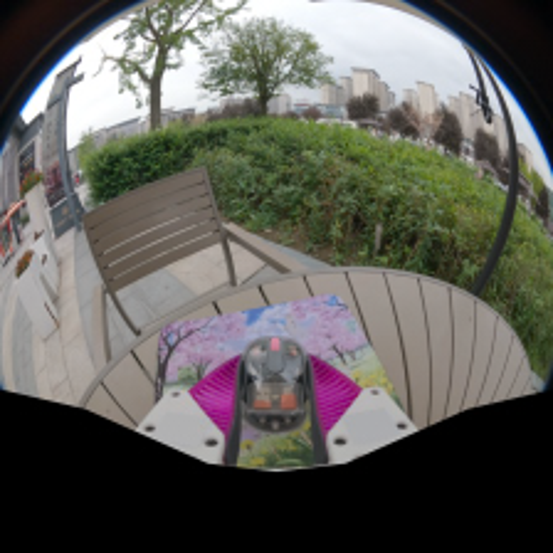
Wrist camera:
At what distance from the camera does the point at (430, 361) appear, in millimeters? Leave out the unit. 216
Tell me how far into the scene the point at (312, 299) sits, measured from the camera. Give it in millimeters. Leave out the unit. 313
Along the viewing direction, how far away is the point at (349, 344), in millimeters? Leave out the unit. 250
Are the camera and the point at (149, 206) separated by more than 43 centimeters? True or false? True
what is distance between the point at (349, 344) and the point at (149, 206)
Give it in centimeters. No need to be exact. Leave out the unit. 71
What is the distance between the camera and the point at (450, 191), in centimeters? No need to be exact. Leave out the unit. 104
